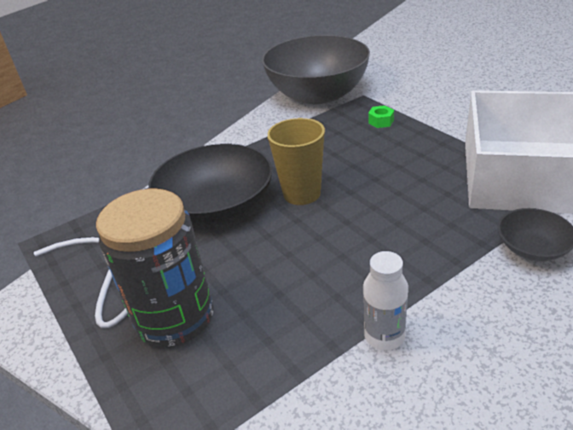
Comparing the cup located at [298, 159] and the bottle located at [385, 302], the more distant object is the cup.
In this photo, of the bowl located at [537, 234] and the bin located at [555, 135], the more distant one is the bin.
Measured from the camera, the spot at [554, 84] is 98.0 centimetres away.
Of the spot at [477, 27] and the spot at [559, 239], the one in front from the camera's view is the spot at [559, 239].
